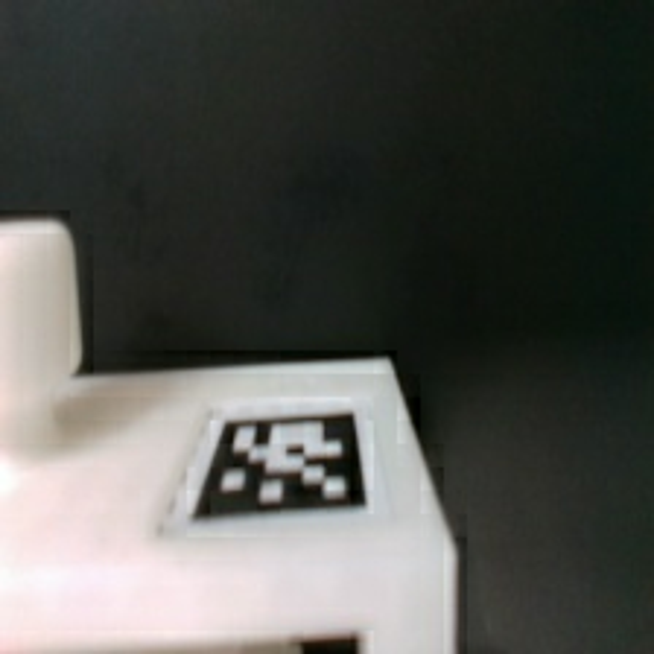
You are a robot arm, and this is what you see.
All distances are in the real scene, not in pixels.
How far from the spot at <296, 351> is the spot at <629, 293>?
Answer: 6.5cm.
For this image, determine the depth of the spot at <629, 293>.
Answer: 9.0cm.
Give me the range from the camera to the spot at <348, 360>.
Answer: 9.1cm.
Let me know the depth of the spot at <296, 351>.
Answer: 9.1cm.
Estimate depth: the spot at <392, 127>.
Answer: 8.5cm.
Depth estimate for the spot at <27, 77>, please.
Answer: 8.3cm.
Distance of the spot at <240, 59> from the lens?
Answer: 8.3cm.
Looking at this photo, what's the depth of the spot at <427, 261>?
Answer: 8.8cm.
